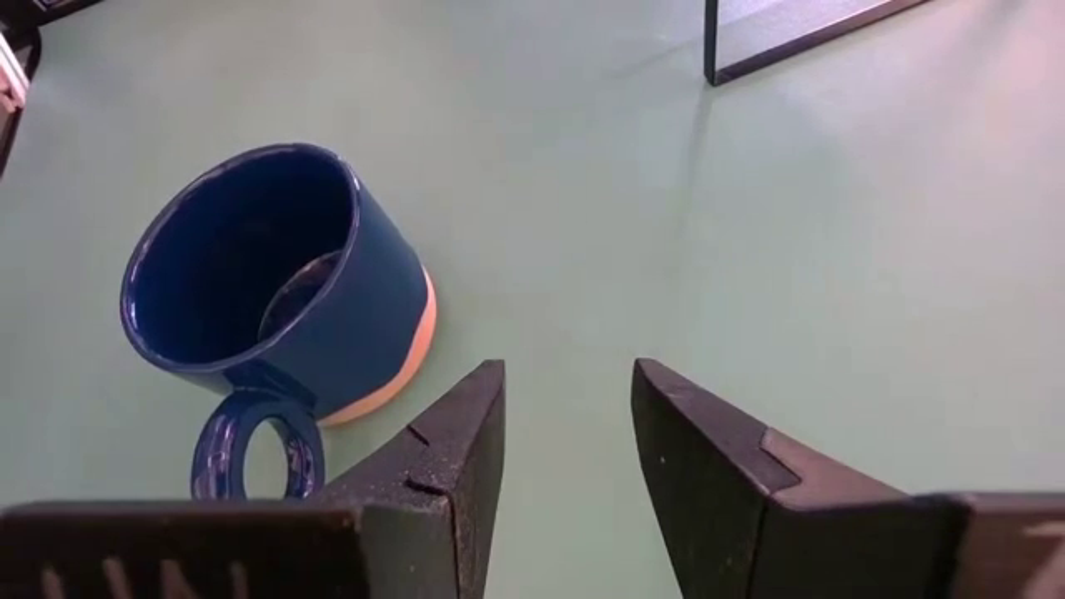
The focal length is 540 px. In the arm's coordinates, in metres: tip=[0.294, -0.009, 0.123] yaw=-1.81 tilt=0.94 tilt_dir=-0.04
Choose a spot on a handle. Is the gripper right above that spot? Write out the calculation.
Handle: pixel (253, 406)
Where the gripper would land: (644, 510)
Error right in the picture ~ -0.130 m
Error up in the picture ~ 0.028 m
Picture right, in the arm's axes = (cos(yaw), sin(yaw)) = (cos(-1.81), sin(-1.81)) = (-0.237, -0.972)
Picture up, in the arm's axes = (-sin(yaw), cos(yaw)) = (0.972, -0.237)
Move = error right * picture right + error up * picture up = -0.130 * (-0.237, -0.972) + 0.028 * (0.972, -0.237) = (0.058, 0.120) m
New position = tip + move = (0.294, -0.009) + (0.058, 0.120) = (0.352, 0.111) m
Distance to move = sqrt(0.058**2 + 0.120**2) = 0.133 m
Lined up (within 0.02 m)? 0.133 >= 0.02, so no
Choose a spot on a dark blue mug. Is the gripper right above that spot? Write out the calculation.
Dark blue mug: pixel (278, 300)
Where the gripper would land: (644, 510)
Error right in the picture ~ -0.177 m
Error up in the picture ~ 0.108 m
Picture right, in the arm's axes = (cos(yaw), sin(yaw)) = (cos(-1.81), sin(-1.81)) = (-0.237, -0.972)
Picture up, in the arm's axes = (-sin(yaw), cos(yaw)) = (0.972, -0.237)
Move = error right * picture right + error up * picture up = -0.177 * (-0.237, -0.972) + 0.108 * (0.972, -0.237) = (0.147, 0.146) m
New position = tip + move = (0.294, -0.009) + (0.147, 0.146) = (0.441, 0.137) m
Distance to move = sqrt(0.147**2 + 0.146**2) = 0.207 m
Lined up (within 0.02 m)? 0.207 >= 0.02, so no
